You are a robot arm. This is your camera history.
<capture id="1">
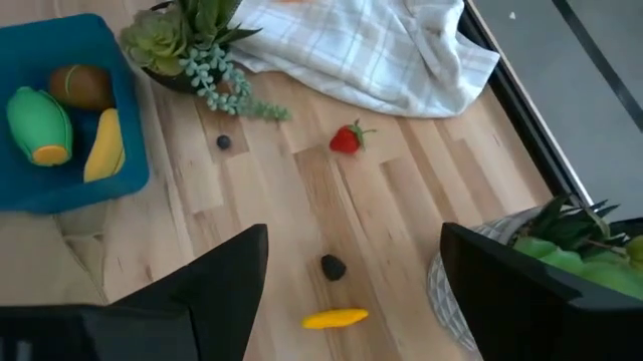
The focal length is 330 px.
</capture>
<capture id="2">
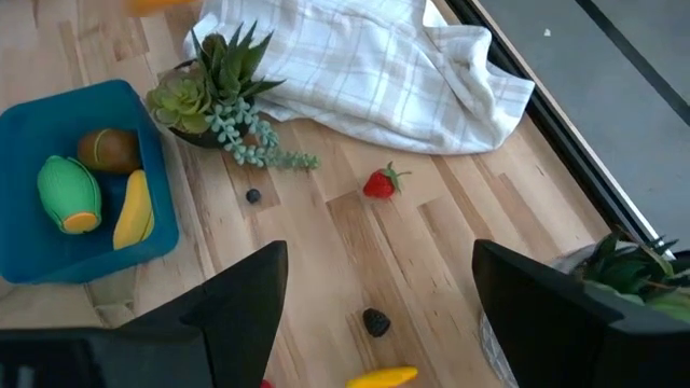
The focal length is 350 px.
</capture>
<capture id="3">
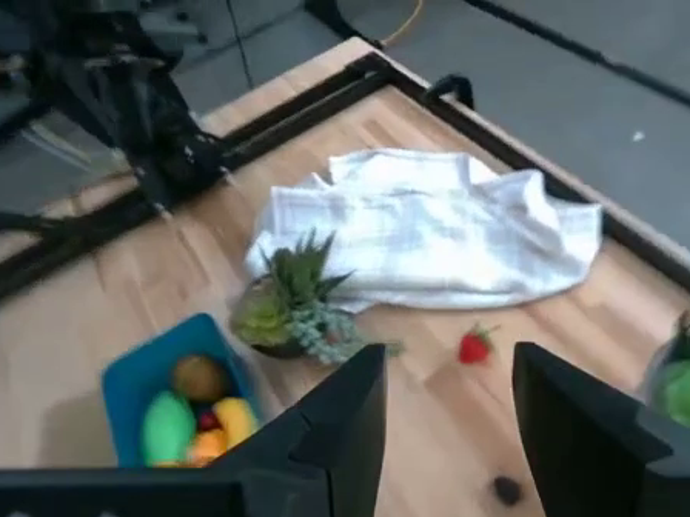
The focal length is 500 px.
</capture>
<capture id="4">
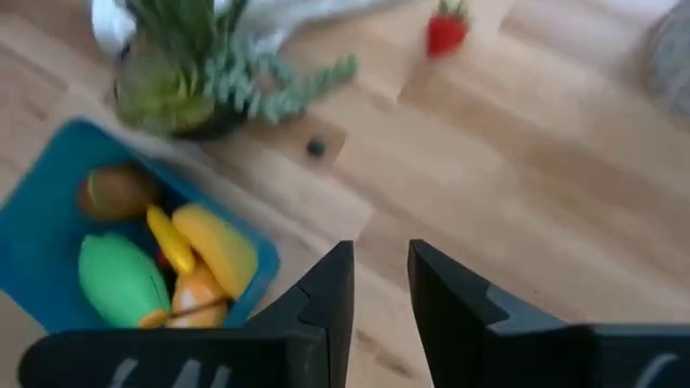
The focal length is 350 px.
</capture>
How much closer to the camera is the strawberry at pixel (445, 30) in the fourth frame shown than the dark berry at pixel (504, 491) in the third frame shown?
172 millimetres
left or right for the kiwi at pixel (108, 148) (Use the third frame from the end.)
Left
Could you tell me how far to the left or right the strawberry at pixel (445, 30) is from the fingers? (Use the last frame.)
Right: 62 millimetres
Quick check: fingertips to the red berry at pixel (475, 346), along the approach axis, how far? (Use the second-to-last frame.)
354 millimetres
